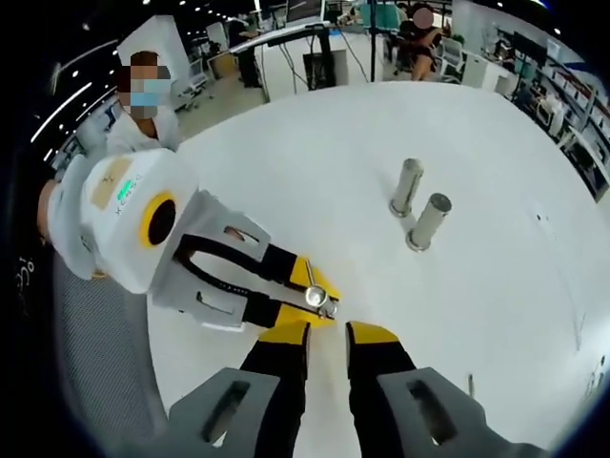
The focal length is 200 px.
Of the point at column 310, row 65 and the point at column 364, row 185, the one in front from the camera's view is the point at column 364, row 185.
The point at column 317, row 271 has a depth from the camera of 147 mm.
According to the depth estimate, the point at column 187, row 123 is 2214 mm from the camera.
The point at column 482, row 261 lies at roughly 163 mm from the camera.
